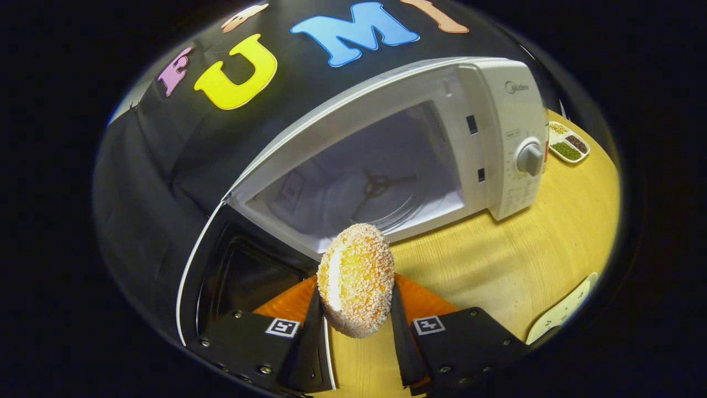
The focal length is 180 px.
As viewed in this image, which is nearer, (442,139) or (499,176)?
(499,176)

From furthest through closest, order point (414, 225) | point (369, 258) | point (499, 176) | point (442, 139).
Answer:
1. point (414, 225)
2. point (442, 139)
3. point (499, 176)
4. point (369, 258)

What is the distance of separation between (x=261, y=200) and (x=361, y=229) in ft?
0.568

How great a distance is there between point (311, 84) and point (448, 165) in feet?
1.607

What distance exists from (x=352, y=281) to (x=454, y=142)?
0.594 ft

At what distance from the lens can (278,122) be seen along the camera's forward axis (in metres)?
0.500

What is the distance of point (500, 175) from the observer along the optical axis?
0.490 feet

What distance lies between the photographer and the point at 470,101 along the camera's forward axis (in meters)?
0.115

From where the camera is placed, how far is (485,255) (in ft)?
0.639

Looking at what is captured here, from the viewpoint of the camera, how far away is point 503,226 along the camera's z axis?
201 millimetres

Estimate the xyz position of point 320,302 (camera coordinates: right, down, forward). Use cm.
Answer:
(-2.4, 8.0, 10.6)

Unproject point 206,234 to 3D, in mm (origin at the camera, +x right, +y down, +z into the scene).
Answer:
(-168, 40, 144)

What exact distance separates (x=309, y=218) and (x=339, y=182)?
14.2 cm

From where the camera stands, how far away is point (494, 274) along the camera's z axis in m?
0.167

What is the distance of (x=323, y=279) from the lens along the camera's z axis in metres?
0.115

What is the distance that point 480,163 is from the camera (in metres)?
0.172

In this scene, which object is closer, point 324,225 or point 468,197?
point 468,197

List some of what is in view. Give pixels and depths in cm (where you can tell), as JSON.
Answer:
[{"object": "white tray", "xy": [560, 315]}, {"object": "microwave", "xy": [497, 110]}, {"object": "open door", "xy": [243, 276], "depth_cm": 16.4}, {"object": "food", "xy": [356, 279], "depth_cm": 10.8}]
